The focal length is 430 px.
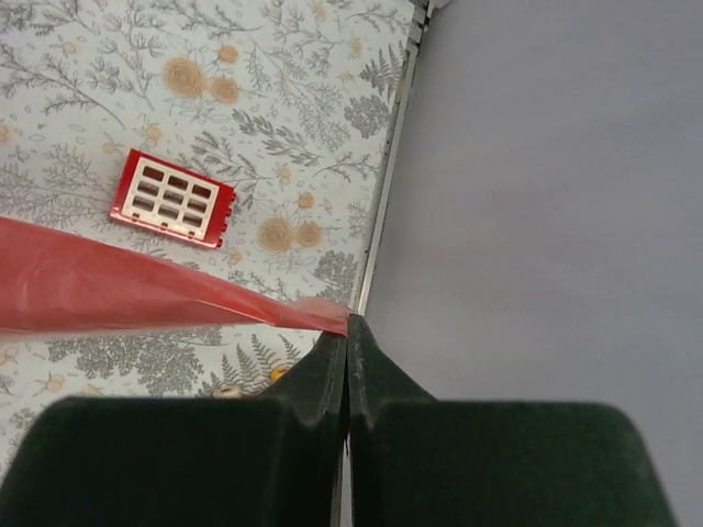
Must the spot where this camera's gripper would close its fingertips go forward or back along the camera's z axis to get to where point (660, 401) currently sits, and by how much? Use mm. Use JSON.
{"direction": "forward", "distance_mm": 129}

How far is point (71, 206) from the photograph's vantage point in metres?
0.380

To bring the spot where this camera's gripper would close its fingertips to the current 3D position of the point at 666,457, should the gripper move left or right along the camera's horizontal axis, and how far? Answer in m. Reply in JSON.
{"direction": "right", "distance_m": 0.200}

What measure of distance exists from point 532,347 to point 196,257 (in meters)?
0.328

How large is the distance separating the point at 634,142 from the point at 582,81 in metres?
0.087

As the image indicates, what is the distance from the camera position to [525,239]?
39.6 cm

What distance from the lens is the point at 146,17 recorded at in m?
0.410

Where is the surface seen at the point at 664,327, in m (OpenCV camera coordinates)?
(0.210, 0.040, 0.287)

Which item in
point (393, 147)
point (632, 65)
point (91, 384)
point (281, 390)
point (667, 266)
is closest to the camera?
point (281, 390)

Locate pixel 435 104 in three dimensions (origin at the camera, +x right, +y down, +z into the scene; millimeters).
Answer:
(109, -212, 559)

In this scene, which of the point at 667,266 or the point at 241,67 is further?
the point at 241,67

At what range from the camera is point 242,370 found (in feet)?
1.511

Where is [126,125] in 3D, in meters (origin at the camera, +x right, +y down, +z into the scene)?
(-0.212, -0.134, 0.402)

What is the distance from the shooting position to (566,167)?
379 mm

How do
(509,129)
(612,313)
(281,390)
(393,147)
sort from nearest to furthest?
(281,390) → (612,313) → (509,129) → (393,147)

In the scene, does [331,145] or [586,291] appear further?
[331,145]

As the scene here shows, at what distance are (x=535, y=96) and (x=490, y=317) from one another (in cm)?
22.5

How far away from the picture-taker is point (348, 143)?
528 millimetres

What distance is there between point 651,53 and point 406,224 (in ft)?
0.962

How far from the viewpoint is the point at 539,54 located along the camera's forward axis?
0.433 meters

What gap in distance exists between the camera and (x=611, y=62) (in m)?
0.365

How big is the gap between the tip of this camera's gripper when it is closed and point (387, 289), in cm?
40.6

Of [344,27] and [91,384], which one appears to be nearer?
[91,384]

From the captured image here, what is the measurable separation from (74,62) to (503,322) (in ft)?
1.483

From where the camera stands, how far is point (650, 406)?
282 mm

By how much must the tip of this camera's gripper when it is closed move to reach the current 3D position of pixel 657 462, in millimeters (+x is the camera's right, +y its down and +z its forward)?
(195, 104, 121)

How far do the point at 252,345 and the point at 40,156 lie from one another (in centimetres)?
26.1
